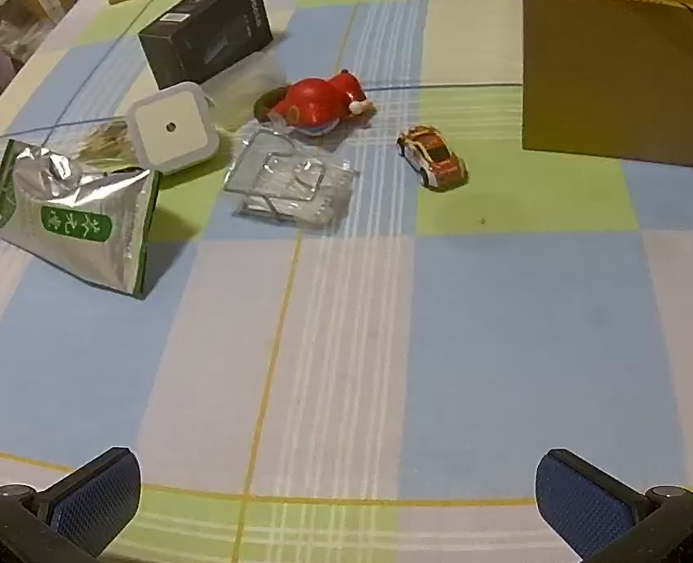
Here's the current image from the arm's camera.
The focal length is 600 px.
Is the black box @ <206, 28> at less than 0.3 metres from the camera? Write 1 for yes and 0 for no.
0
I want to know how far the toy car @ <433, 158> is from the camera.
40.5 centimetres from the camera.
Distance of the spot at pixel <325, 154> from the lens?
The camera is 45.5 centimetres from the spot at pixel <325, 154>.
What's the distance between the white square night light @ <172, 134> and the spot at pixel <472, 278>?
Close to 25.3 centimetres.
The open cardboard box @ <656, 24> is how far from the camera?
It's roughly 32.0 centimetres from the lens.
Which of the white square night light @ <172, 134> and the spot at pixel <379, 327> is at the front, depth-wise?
The spot at pixel <379, 327> is closer.
